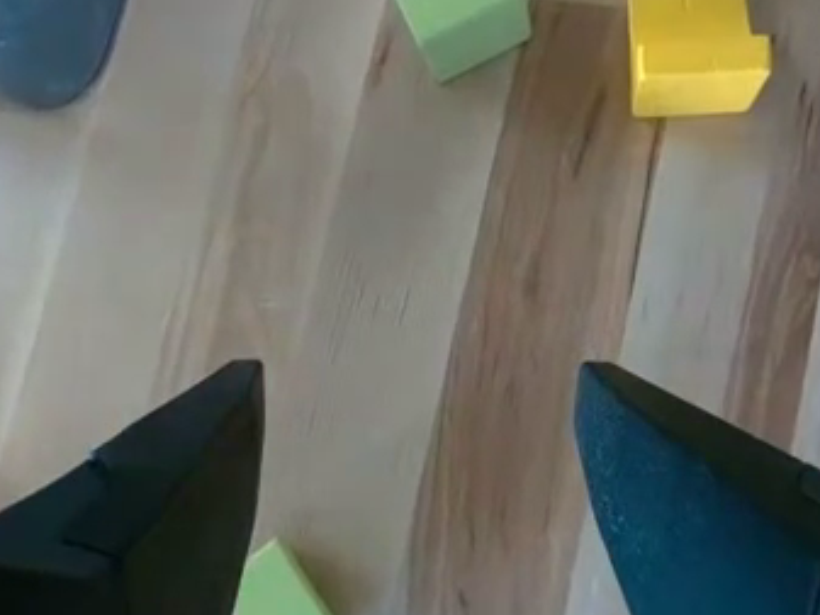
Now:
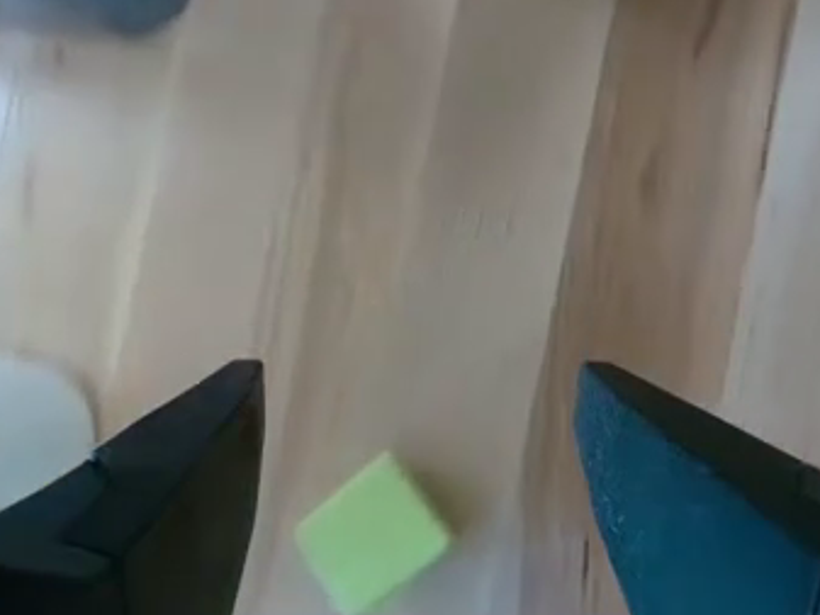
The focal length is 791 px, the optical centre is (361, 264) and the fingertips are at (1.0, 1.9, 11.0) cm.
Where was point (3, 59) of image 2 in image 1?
out of view
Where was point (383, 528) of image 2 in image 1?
out of view
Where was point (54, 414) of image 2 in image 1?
out of view
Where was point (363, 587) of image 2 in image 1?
out of view
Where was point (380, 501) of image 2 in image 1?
[268, 591]
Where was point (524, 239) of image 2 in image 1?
[415, 333]
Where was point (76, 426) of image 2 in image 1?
out of view
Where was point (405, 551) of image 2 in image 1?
out of view
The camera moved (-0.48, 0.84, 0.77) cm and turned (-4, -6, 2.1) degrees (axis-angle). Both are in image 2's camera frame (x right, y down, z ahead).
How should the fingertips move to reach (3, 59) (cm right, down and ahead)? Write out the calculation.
Match in image 1: out of view, so can't triangulate
Depth by eye ≈ 29.5 cm
Right of the camera = (x − centre x) × depth ÷ focal length = (3 − 361) × 29.5 ÷ 791 = -13.4 cm
Down from the camera = (y − centre y) × depth ÷ focal length = (59 − 264) × 29.5 ÷ 791 = -7.6 cm
Offset = (right, down, depth) − fingertips = (-13.4, -7.6, 29.5) − (1.0, 1.9, 11.0) = (-14.4, -9.5, 18.5) cm
Between the fingers? no
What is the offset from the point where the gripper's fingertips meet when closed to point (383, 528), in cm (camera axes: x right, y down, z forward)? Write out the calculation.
Match in image 1: out of view, so can't triangulate
Depth by eye ≈ 20.5 cm
Right of the camera = (x − centre x) × depth ÷ focal length = (383 − 361) × 20.5 ÷ 791 = 0.6 cm
Down from the camera = (y − centre y) × depth ÷ focal length = (528 − 264) × 20.5 ÷ 791 = 6.8 cm
Offset = (right, down, depth) − fingertips = (0.6, 6.8, 20.5) − (1.0, 1.9, 11.0) = (-0.4, 4.9, 9.5) cm
Between the fingers? no
